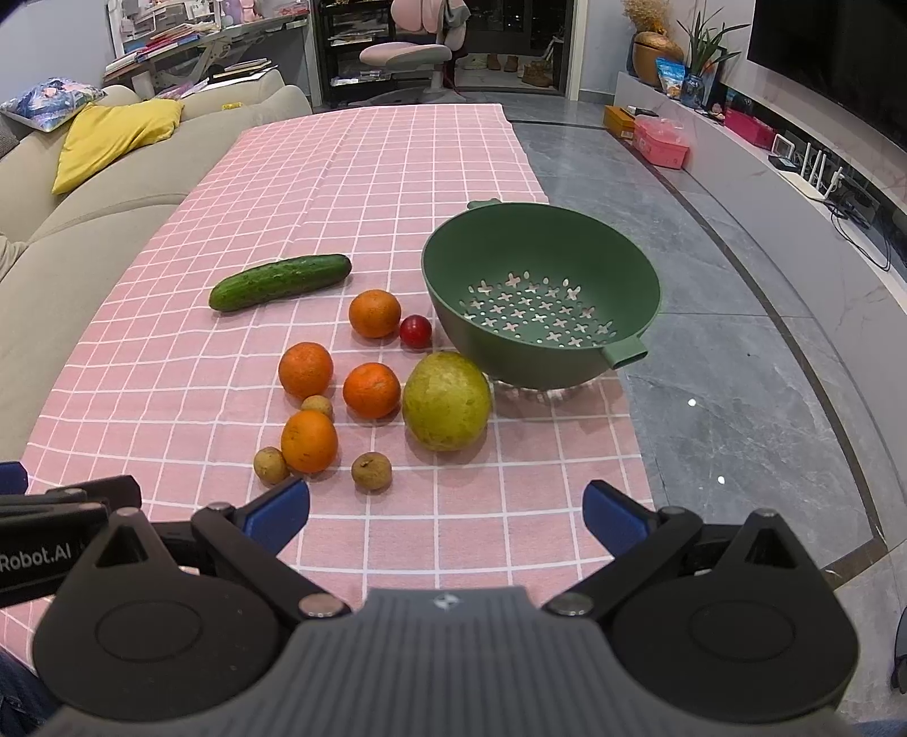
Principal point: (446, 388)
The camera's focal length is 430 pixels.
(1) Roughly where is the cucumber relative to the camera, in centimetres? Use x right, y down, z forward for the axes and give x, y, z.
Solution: (-16.9, -10.1, 40.5)
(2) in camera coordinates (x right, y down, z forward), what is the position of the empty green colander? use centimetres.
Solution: (0.2, -9.9, 38.2)
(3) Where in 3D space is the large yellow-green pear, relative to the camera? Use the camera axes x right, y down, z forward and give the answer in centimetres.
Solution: (0.0, 1.3, 27.4)
